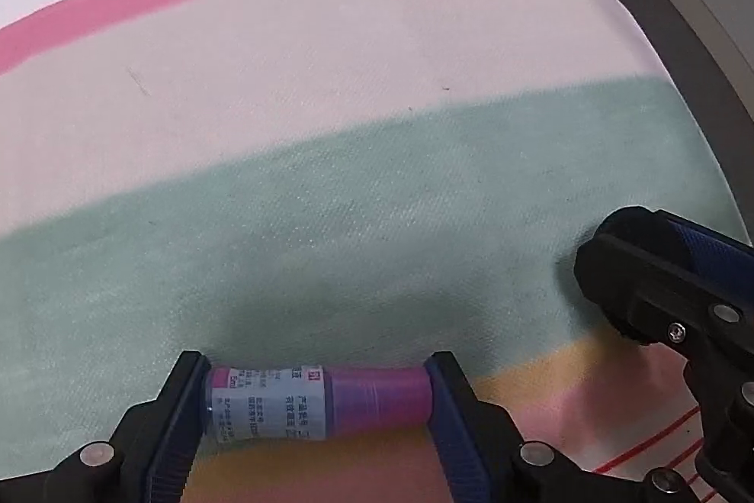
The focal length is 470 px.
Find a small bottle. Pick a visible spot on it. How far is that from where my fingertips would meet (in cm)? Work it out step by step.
Where the fingertips would meet: pixel (313, 369), depth ≈ 13.1 cm
Small bottle: pixel (301, 402), depth ≈ 10.3 cm
Ahead = object depth - fingertip depth = 10.3 - 13.1 = -2.8 cm
Right of the fingertips ≈ -0.3 cm
Down from the fingertips ≈ 0.0 cm
Total distance = sqrt(ahead^2 + right^2 + down^2) = sqrt((-2.8)^2 + (-0.3)^2 + 0.0^2) = 2.8 cm
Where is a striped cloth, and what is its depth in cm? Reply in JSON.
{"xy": [356, 137], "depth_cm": 14.9}
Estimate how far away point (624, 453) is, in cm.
11.6
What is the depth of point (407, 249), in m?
0.14
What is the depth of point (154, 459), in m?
0.07
